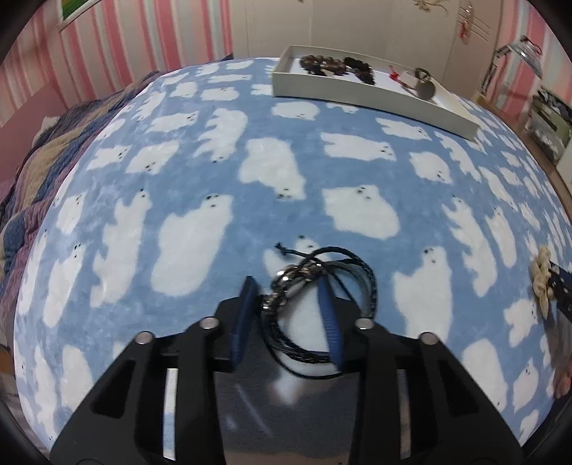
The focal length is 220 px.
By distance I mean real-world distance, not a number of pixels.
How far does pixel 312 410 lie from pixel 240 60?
564mm

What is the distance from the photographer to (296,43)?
826mm

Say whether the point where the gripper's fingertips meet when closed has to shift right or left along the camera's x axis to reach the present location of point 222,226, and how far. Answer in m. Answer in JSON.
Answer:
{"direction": "left", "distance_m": 0.043}

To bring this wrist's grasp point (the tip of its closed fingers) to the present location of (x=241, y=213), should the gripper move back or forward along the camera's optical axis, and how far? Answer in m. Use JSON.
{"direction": "forward", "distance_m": 0.025}

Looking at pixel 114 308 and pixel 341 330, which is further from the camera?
pixel 114 308

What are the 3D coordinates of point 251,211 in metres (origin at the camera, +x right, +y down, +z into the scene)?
(-0.024, -0.012, 0.156)

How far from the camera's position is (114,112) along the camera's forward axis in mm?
783

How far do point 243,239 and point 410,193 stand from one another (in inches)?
5.75

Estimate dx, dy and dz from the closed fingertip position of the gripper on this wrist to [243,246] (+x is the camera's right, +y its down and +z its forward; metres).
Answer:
(-0.027, -0.023, 0.011)

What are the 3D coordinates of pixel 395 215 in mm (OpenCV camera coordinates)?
(86, -10, 158)

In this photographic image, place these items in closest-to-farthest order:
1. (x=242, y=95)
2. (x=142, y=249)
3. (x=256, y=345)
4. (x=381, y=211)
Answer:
1. (x=256, y=345)
2. (x=142, y=249)
3. (x=381, y=211)
4. (x=242, y=95)

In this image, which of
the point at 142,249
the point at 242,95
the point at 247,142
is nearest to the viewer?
the point at 142,249

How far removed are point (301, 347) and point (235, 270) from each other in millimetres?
61

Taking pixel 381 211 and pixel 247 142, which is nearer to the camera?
pixel 381 211

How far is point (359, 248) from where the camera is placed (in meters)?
0.143

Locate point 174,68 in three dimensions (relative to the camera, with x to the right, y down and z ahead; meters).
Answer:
(-0.935, -1.343, 1.312)

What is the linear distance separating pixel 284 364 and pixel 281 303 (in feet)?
0.116

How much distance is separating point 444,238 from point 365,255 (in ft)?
0.255

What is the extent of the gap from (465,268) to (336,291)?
0.377 feet

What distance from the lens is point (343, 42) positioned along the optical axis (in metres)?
0.799

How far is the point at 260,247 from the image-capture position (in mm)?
141

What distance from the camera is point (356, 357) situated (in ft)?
0.207

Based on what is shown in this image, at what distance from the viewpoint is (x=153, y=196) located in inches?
6.39

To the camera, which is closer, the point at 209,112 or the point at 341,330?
the point at 341,330

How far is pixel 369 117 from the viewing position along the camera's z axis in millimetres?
242

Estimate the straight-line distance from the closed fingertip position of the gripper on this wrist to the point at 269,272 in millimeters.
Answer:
13

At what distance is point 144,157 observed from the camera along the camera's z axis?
19.2 centimetres
